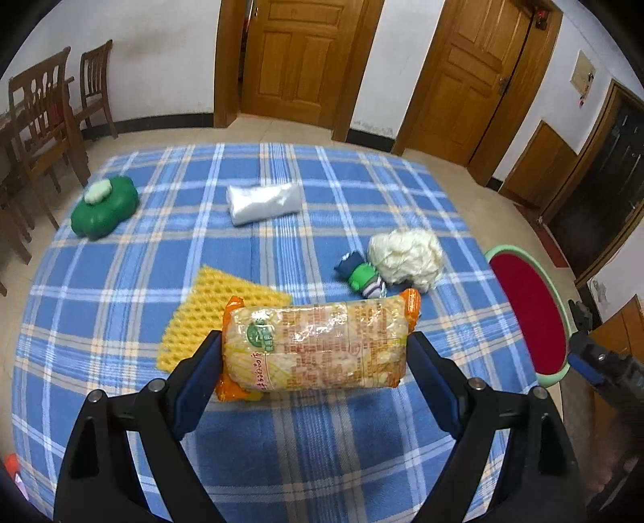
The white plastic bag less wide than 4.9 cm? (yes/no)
Yes
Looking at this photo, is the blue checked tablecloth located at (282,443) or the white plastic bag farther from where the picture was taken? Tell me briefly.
Looks like the white plastic bag.
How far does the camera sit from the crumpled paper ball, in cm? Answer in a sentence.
It's about 19.2 cm away.
